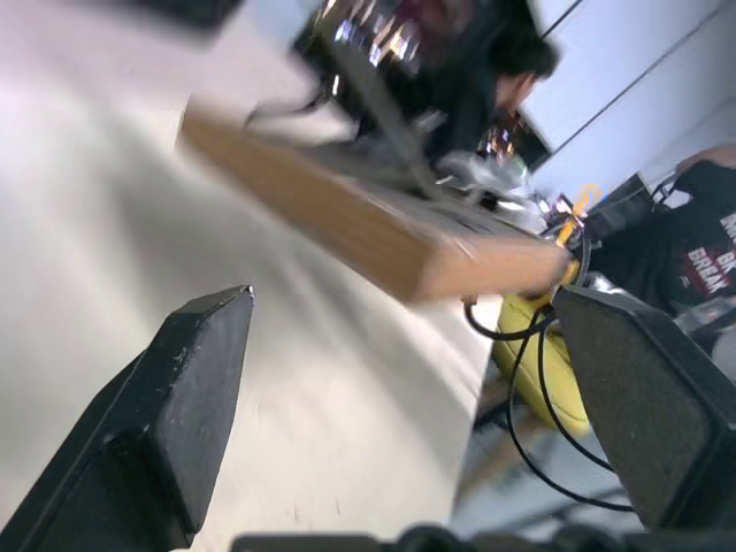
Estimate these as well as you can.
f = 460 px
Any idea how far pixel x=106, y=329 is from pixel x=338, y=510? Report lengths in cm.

Roughly 14.2 centimetres.

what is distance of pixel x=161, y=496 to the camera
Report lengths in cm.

Its depth is about 6.6 centimetres.

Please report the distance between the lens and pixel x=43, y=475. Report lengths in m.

Close to 0.054 metres.

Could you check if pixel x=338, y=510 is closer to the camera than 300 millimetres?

yep

